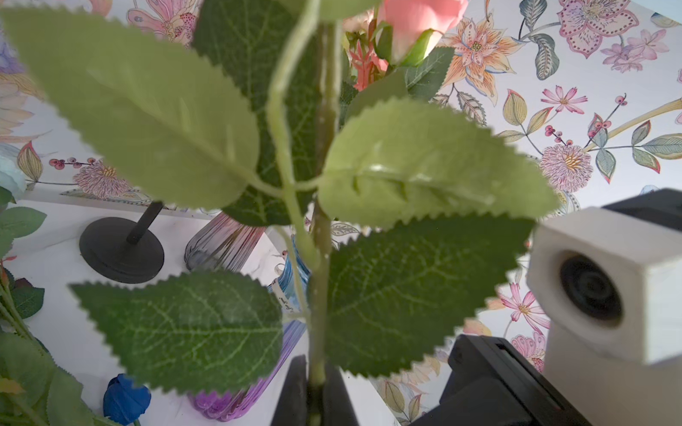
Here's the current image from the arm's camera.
How far into the scene is the spot at x=531, y=308, counting from the camera? Tell me briefly.
About 66.4 cm from the camera.
What's the range from the camera to the spot at x=176, y=384? Tell me briefly.
Maybe 6.2 cm.
Please report the distance between the lens and the spot at x=529, y=133. Tell me briefly.
Roughly 69.8 cm from the viewpoint.
How much is the distance from the spot at x=19, y=349 to the spot at x=205, y=372? Tell me briefly.
Approximately 26.7 cm.
